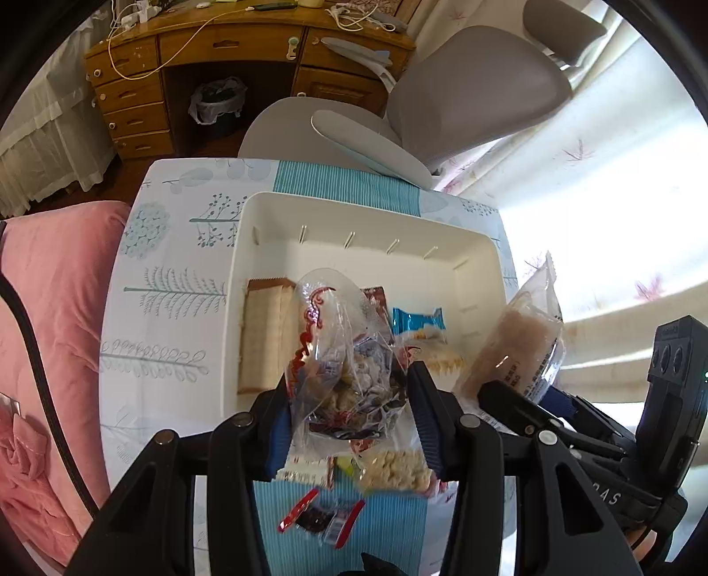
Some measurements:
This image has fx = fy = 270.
Query: The blue packet seen at (416, 319) closer than the grey office chair seen at (465, 89)?
A) No
B) Yes
Result: B)
Query: Let me check the distance from the small red-ended packet seen at (319, 519) to the puffed rice bar seen at (398, 470).
A) 0.113 m
B) 0.072 m
C) 0.046 m
Result: A)
Query: Range to the puffed rice bar seen at (398, 470)?
A) 0.256 m
B) 1.163 m
C) 0.702 m
D) 0.424 m
Result: A)
Query: what depth is the table seen at (177, 284) at
A) 0.283 m
B) 0.073 m
C) 0.180 m
D) 0.114 m
Result: A)
